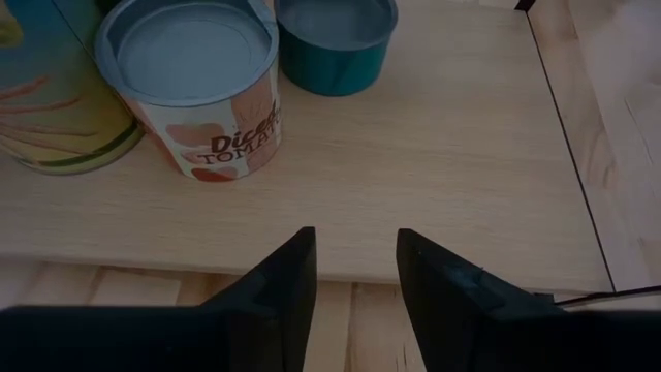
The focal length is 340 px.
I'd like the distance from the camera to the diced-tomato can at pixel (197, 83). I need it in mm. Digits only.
125
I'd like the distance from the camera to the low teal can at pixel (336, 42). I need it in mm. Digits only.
175
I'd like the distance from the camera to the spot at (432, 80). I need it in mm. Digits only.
207
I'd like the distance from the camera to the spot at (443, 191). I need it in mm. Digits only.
173
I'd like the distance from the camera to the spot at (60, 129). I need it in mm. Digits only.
137
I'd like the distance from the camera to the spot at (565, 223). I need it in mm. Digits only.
170
